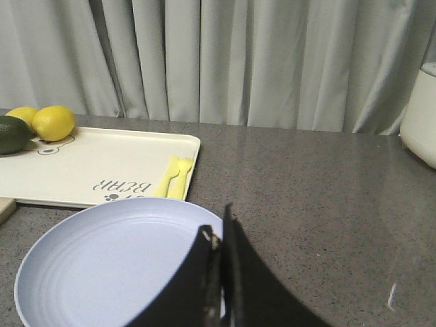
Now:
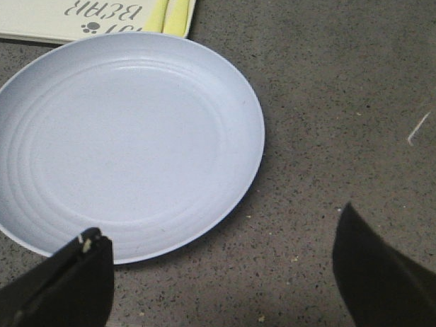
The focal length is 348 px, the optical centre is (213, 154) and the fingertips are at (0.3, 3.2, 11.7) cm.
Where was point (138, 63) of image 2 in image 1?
[146, 219]
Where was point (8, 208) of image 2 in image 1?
[37, 323]
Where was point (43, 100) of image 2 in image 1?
[71, 246]
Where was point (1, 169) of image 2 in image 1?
[33, 297]
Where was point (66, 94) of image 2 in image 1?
[88, 242]
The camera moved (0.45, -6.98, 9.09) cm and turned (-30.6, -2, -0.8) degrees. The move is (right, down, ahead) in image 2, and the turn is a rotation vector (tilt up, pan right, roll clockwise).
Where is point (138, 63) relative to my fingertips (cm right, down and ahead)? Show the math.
Match in image 1: (146, 219)
Lens distortion: small
Corrected for the turn = (146, 219) rotated by (30.6, 2, 0.8) degrees = (156, 26)
Disparity in y = 26 - 63 = -37 px
Pixels from centre = 26 - 154 = -128 px
Depth = (focal length · move down - pixels from centre · move ahead) / disparity = (348 · (-6.98) - (-128) · 9.09) / (-37) = (-2429.04 - (-1163.52)) / (-37) = -1265.52 / (-37) = 34.2 cm
Right of the camera = (x - centre x) · depth / focal length = (138 - 213) · 34.2 / 348 = -7.4 cm
Down from the camera = (y - centre y) · depth / focal length = (63 - 154) · 34.2 / 348 = -8.9 cm
Offset = (right, down, depth) - fingertips = (-7.4, -8.9, 34.2) - (0.3, 3.2, 11.7) = (-7.7, -12.1, 22.5) cm
Between the fingers? no
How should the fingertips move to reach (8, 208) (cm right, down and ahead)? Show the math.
Match in image 1: (37, 323)
Lens distortion: small
Corrected for the turn = (37, 323) rotated by (30.6, 2, 0.8) degrees = (67, 122)
Disparity in y = 122 - 208 = -86 px
Pixels from centre = 122 - 154 = -32 px
Depth = (focal length · move down - pixels from centre · move ahead) / disparity = (348 · (-6.98) - (-32) · 9.09) / (-86) = (-2429.04 - (-290.88)) / (-86) = -2138.16 / (-86) = 24.9 cm
Right of the camera ≈ -14.5 cm
Down from the camera ≈ 3.8 cm
Offset = (right, down, depth) - fingertips = (-14.5, 3.8, 24.9) - (0.3, 3.2, 11.7) = (-14.8, 0.6, 13.2) cm
Between the fingers? no
